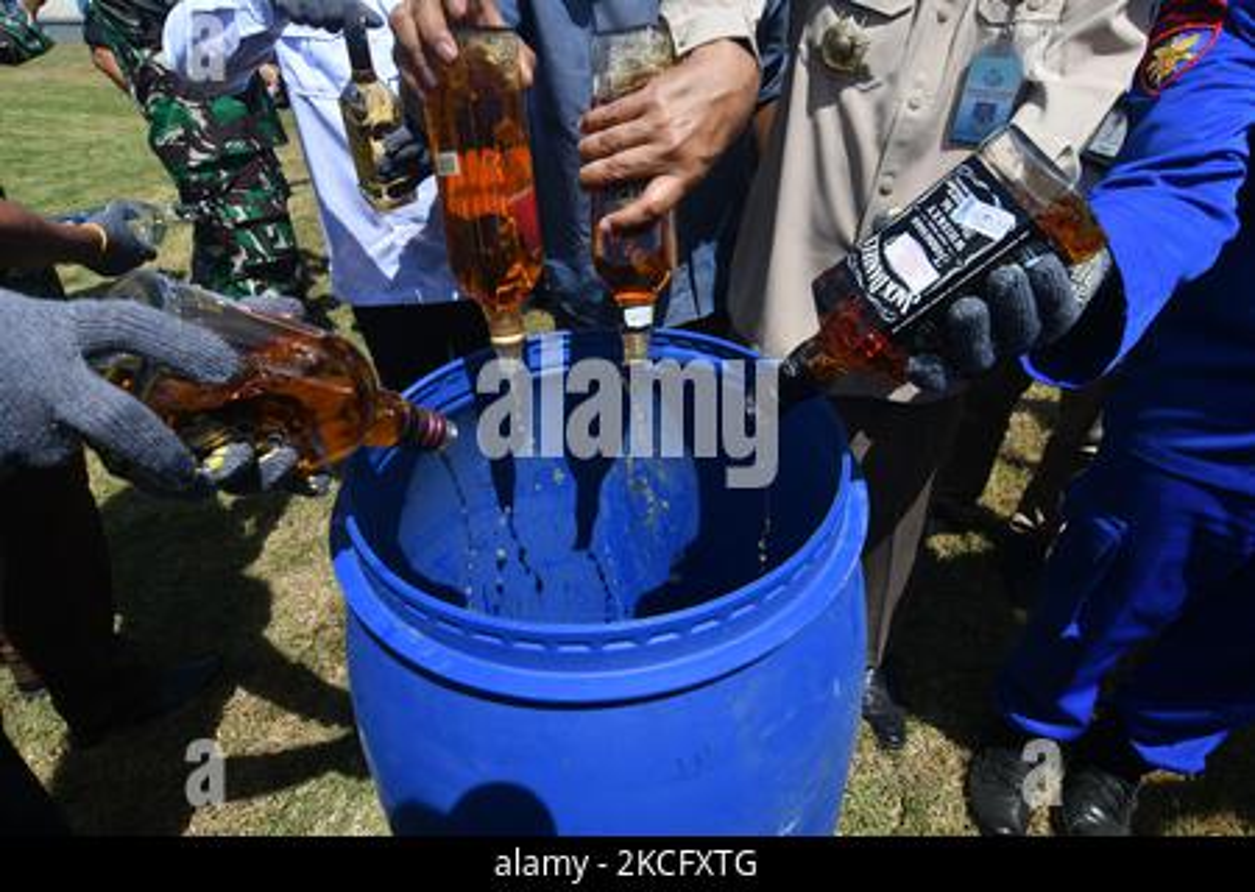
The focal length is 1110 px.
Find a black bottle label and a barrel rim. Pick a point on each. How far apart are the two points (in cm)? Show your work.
Black bottle label: at (930, 249), depth: about 81.5 cm
Barrel rim: at (595, 639), depth: about 77.7 cm
Difference in the image plane: about 37.3 cm
Depth difference = 81.5 - 77.7 = 3.8 cm
Total distance = sqrt(difference in the image plane^2 + depth difference^2) = sqrt(37.3^2 + 3.8^2) = 37.5 cm
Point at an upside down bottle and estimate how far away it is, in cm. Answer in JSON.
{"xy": [271, 383], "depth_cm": 87.8}
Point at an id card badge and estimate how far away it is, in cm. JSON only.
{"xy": [988, 93], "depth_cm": 101.1}
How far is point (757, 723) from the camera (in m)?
0.856
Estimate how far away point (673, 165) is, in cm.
85.6
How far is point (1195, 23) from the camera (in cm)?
93.3
